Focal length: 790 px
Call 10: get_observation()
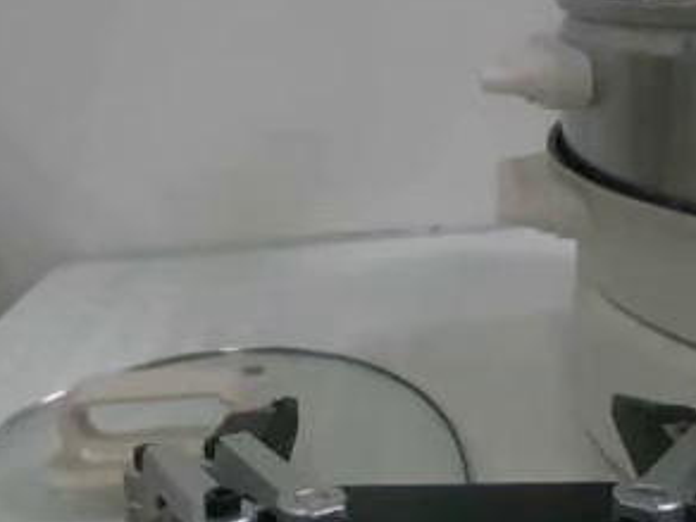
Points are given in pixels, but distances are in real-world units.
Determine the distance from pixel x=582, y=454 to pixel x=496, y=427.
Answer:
About 4.8 cm, straight-line.
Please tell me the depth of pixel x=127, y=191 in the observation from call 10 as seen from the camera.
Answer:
Close to 69.2 cm.
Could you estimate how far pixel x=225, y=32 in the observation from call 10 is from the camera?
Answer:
About 63.0 cm from the camera.
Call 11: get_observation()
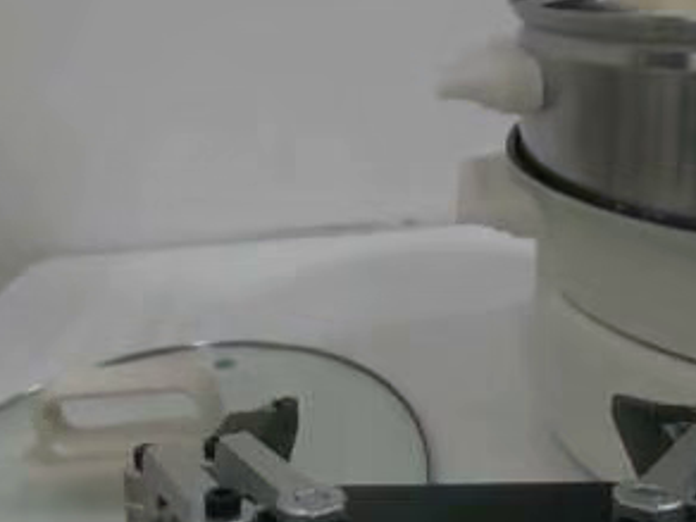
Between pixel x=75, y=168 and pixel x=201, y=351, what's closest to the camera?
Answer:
It looks like pixel x=201, y=351 is nearer.
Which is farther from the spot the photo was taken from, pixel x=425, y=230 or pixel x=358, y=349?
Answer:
Farther: pixel x=425, y=230
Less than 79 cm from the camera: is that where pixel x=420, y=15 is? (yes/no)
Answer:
yes
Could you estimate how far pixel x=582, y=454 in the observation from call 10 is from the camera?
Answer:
It's about 38.8 cm away.
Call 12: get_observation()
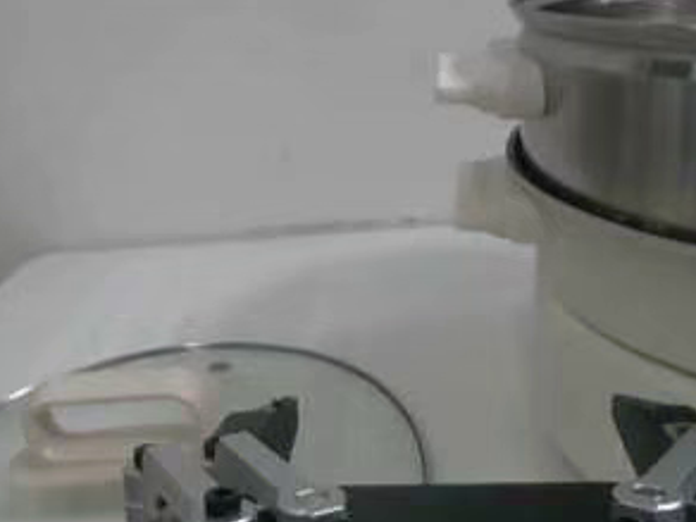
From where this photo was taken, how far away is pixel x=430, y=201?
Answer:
The depth is 68.3 cm.
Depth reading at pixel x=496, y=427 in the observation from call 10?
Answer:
Estimated at 41.6 cm.
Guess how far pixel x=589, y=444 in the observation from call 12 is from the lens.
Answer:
I'd say 34.5 cm.
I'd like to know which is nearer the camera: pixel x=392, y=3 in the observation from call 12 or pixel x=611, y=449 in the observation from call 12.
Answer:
Looks like pixel x=611, y=449 in the observation from call 12.
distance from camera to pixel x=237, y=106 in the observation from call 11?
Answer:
I'd estimate 66.5 cm.
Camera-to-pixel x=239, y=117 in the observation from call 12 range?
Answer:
That's 66.2 cm.
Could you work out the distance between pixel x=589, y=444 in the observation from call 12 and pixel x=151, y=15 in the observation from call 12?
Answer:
Estimated: 47.7 cm.
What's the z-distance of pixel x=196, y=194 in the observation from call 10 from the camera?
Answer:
It's roughly 68.9 cm from the lens.
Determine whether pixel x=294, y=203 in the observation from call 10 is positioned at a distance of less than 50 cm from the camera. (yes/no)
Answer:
no
